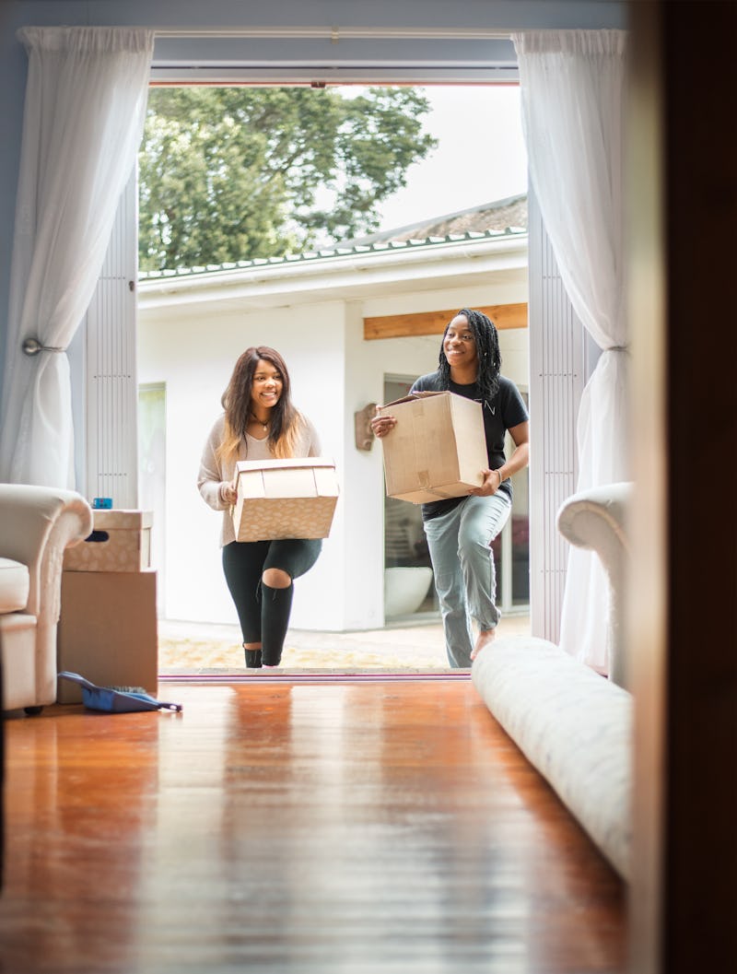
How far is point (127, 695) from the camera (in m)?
3.227
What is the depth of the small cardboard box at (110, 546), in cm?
349.0
